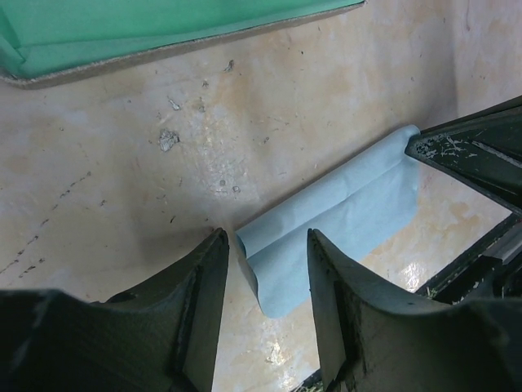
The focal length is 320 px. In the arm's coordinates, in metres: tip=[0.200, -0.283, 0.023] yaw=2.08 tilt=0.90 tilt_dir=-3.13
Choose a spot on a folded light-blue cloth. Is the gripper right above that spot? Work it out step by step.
Folded light-blue cloth: pixel (342, 208)
Spot straight below the gripper: (256, 233)
Error right in the picture ≈ 0.062 m
Error up in the picture ≈ 0.007 m
Picture right, in the arm's axes = (cos(yaw), sin(yaw)) = (cos(2.08), sin(2.08)) = (-0.487, 0.873)
Picture up, in the arm's axes = (-sin(yaw), cos(yaw)) = (-0.873, -0.487)
Move = error right × picture right + error up × picture up = 0.062 × (-0.487, 0.873) + 0.007 × (-0.873, -0.487) = (-0.036, 0.051) m
New position = tip + move = (0.200, -0.283) + (-0.036, 0.051) = (0.164, -0.232) m
Distance to move = √((-0.036)² + 0.051²) = 0.062 m
Lined up (within 0.02 m)? 0.062 ≥ 0.02, so no
